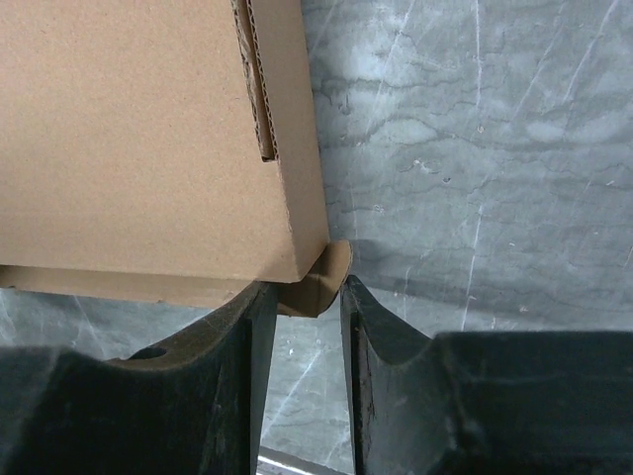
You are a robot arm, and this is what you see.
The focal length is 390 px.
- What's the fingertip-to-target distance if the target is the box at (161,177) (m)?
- Approximately 0.065 m
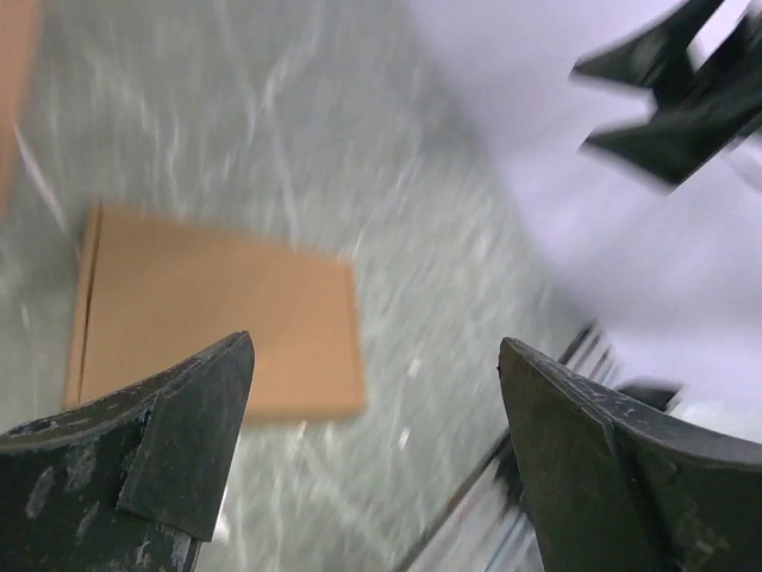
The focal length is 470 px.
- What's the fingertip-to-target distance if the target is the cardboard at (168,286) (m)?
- Approximately 0.201 m
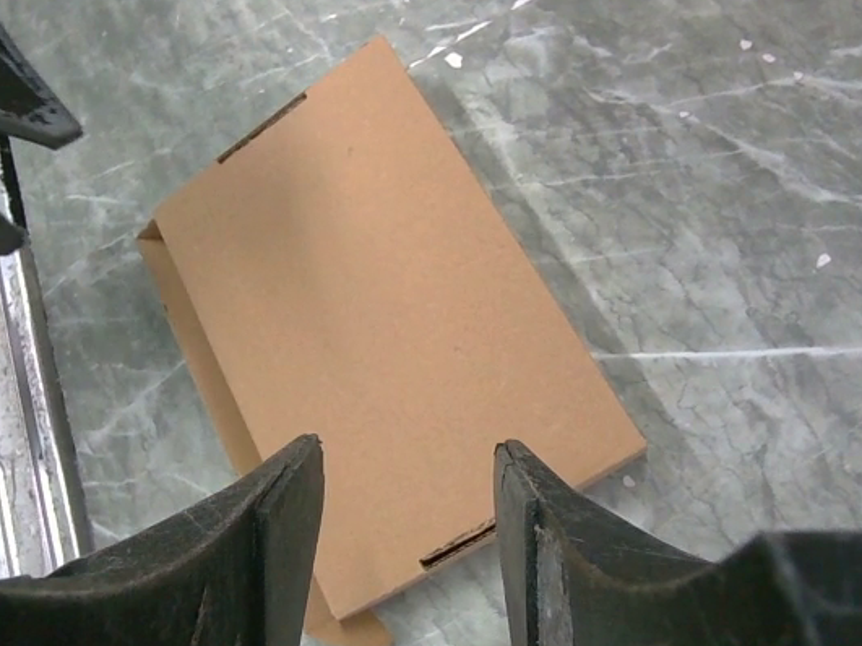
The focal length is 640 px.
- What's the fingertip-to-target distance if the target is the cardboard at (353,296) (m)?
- Approximately 0.117 m
